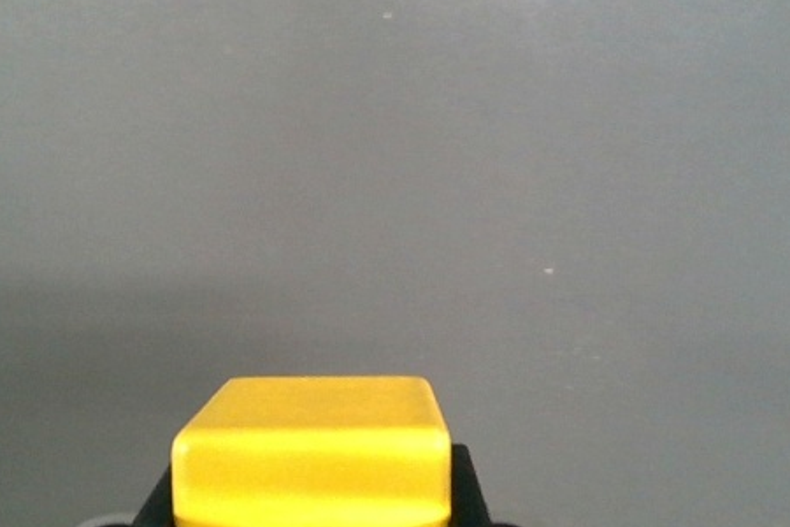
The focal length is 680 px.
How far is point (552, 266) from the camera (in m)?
0.543
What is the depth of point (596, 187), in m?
0.527
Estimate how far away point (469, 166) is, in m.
0.526
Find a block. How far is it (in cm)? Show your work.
Pixel: (311, 501)
Opposite edges: (174, 521), (450, 521)
Apparent size = 450 - 174 = 276 px
True size ~ 5.0 cm
Depth = focal length * true size / apparent size = 680 * 5.0 / 276 = 12.3 cm
